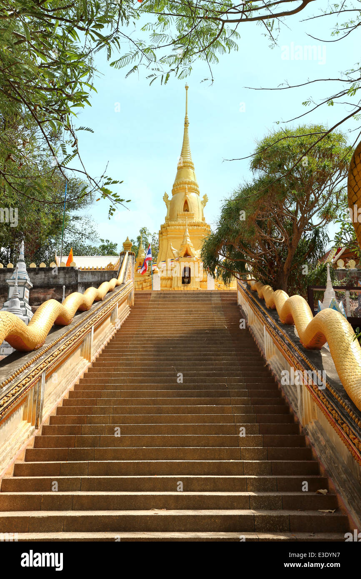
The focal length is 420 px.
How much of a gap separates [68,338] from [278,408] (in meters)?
3.16

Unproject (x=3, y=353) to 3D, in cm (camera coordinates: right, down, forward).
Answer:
(-335, 120, 791)

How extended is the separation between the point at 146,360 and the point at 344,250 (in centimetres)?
526

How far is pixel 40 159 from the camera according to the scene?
5.92 meters

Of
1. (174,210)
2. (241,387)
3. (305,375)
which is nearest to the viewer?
(305,375)

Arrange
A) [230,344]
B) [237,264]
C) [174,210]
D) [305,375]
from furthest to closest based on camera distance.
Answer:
[174,210]
[237,264]
[230,344]
[305,375]

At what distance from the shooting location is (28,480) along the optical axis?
14.2 feet

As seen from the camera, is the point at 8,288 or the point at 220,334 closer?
the point at 220,334

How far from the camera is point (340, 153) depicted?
8484 millimetres

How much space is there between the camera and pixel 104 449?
191 inches

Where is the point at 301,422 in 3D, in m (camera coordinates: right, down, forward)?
(1.54, 1.69, 5.31)

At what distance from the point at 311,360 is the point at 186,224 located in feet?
74.3

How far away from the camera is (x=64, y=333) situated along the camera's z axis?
6109 millimetres

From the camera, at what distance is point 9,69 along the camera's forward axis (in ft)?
11.8

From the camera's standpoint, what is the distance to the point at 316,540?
11.4 ft

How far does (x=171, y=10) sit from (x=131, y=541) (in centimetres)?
445

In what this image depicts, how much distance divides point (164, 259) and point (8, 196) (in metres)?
22.7

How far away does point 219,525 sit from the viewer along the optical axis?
3.72m

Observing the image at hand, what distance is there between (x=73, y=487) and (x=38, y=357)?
161 centimetres

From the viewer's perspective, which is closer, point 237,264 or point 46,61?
point 46,61

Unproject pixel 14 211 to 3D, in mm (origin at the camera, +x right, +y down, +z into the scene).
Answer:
(-3980, -1877, 10023)

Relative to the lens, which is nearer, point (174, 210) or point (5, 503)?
point (5, 503)

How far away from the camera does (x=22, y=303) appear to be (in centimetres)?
938
